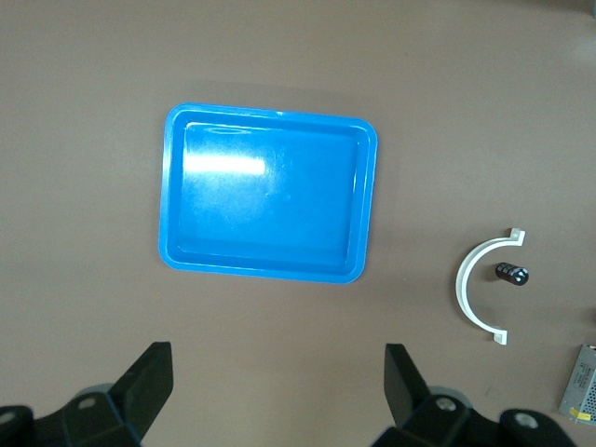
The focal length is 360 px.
The blue tray located at <267, 188> is approximately 33.4 cm in width.
The straight-line distance between the capacitor located at <512, 274> and the blue tray located at <267, 188> is 41.7 cm.
